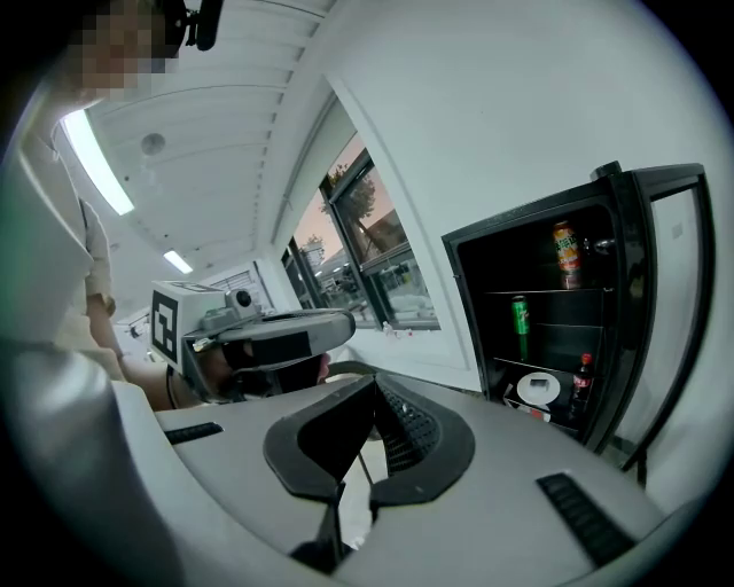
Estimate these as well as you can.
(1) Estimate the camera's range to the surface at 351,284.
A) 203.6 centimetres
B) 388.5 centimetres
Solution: A) 203.6 centimetres
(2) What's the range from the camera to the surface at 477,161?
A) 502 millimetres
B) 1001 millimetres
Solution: A) 502 millimetres
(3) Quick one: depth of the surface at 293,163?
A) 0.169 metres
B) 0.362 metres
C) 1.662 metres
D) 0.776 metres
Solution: C) 1.662 metres
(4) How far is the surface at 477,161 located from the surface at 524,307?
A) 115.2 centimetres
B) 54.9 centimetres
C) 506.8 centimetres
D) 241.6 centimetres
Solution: B) 54.9 centimetres
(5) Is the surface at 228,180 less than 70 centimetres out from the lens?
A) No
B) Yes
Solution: A) No
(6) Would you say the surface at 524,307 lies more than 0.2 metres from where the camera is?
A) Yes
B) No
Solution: A) Yes
